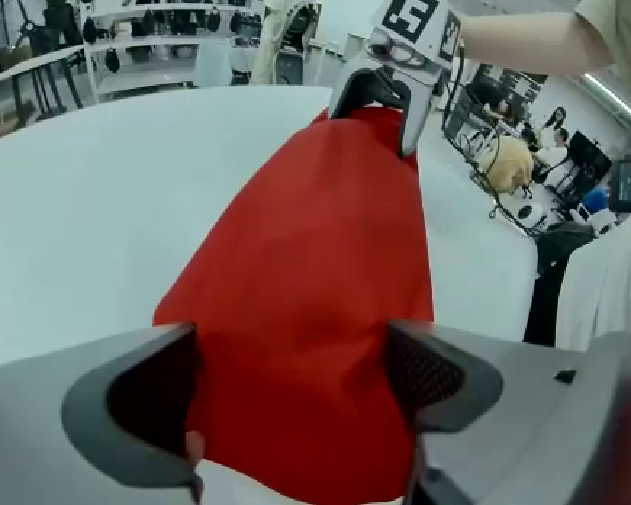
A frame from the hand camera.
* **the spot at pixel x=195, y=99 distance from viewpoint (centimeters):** 29
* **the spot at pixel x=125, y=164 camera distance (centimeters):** 18
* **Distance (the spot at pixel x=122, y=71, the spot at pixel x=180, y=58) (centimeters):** 94
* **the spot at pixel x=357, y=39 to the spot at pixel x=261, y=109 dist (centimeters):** 618
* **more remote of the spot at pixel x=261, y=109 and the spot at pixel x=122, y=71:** spot at pixel x=122, y=71
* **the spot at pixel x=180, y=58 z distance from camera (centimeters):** 209
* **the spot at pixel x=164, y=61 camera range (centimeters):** 194
